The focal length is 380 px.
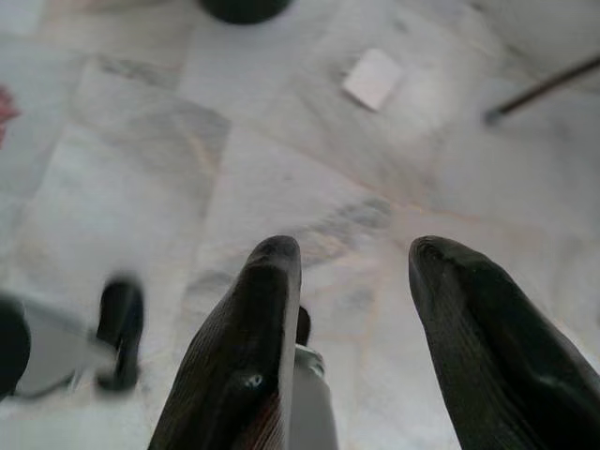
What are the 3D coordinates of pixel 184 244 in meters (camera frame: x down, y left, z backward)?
(0.042, 0.200, -0.663)

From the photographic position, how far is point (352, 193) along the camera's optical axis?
2.177 ft

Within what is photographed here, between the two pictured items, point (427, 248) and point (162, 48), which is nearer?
point (427, 248)

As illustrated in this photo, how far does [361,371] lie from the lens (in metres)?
0.626

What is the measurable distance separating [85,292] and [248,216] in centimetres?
31.5

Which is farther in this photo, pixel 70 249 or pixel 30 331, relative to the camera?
pixel 70 249

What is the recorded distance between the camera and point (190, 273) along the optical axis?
2.158 feet

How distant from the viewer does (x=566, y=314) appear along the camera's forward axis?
671 millimetres

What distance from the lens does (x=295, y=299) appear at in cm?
8.2

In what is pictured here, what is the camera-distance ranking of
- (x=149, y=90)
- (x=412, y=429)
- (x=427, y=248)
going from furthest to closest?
1. (x=149, y=90)
2. (x=412, y=429)
3. (x=427, y=248)

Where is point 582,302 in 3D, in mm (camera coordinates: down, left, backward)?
(147, -508, -677)

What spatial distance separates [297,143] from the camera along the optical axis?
0.674 m

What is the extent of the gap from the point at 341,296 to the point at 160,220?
34.4 cm

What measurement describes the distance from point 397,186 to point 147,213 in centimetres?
44.5

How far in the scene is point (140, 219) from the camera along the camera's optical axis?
0.677 m

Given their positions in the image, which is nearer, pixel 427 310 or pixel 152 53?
pixel 427 310

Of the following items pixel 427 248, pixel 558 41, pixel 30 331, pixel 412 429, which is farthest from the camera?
pixel 558 41

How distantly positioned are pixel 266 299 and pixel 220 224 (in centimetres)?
61.9

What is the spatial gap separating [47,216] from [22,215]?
45 millimetres

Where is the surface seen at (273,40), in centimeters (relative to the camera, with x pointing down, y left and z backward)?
(-33.8, 4.8, -71.4)

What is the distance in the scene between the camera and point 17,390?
0.330m

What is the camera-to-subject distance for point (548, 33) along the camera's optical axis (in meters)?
0.862

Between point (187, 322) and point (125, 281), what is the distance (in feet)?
0.429
